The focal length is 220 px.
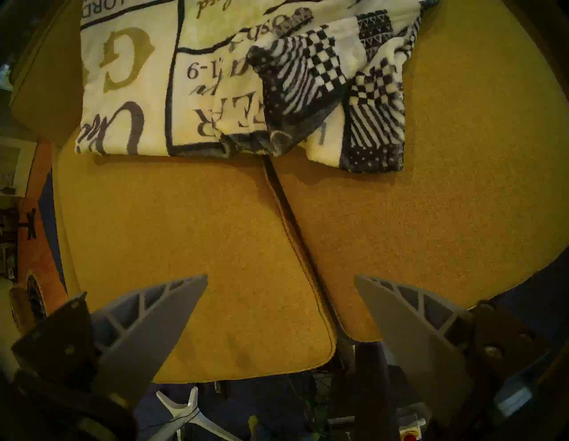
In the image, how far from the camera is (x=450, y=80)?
221 millimetres

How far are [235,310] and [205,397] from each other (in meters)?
1.229

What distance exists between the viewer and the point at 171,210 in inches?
13.71

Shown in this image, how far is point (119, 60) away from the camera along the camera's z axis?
0.323m

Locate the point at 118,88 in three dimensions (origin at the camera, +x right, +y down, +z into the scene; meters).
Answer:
(-0.295, -0.238, 0.335)

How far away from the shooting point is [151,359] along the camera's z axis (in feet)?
0.223

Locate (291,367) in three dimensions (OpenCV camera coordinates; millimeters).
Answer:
(18, 250, 340)

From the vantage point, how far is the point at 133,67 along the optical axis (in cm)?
32.5

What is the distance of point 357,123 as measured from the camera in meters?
0.244

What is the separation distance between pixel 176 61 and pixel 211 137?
0.149m

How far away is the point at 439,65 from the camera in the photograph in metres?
0.223

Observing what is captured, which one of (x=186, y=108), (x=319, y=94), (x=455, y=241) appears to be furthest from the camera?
(x=186, y=108)

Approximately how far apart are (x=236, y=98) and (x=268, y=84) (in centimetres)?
11.2

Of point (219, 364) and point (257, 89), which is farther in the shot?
point (219, 364)

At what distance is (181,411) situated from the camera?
1070mm

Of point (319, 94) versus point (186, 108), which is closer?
point (319, 94)

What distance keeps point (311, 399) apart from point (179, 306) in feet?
3.532

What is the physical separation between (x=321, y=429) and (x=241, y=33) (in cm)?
111.3

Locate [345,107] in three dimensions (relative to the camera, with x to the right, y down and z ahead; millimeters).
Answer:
(78, -132, 246)

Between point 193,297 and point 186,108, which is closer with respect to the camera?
point 193,297

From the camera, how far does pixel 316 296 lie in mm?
329

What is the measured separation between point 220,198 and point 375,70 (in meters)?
0.267

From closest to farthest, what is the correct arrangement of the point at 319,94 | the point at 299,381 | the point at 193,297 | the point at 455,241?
the point at 193,297
the point at 319,94
the point at 455,241
the point at 299,381
